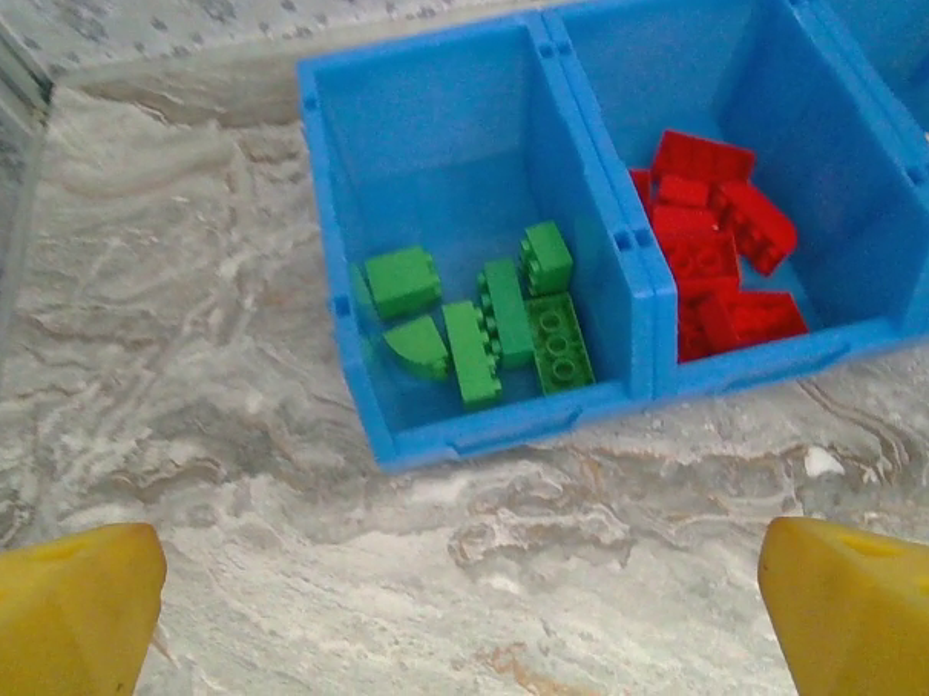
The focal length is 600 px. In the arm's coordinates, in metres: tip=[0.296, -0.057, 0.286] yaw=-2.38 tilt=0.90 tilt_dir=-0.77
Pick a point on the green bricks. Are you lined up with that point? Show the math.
Green bricks: pixel (509, 316)
Spot straight below the gripper: (485, 604)
Gap right in the image ≈ 0.020 m
Gap up in the image ≈ 0.160 m
Image right, in the arm's axes = (cos(yaw), sin(yaw)) = (cos(-2.38), sin(-2.38)) = (-0.724, -0.690)
Image up, in the arm's axes = (-sin(yaw), cos(yaw)) = (0.690, -0.724)
Move = gap right * image right + gap up * image up = 0.020 * (-0.724, -0.690) + 0.160 * (0.690, -0.724) = (0.096, -0.130) m
New position = tip + move = (0.296, -0.057) + (0.096, -0.130) = (0.392, -0.187) m
Distance to move = sqrt(0.096^2 + (-0.130)^2) = 0.162 m
Lined up (within 0.02 m)? 0.162 >= 0.02, so no
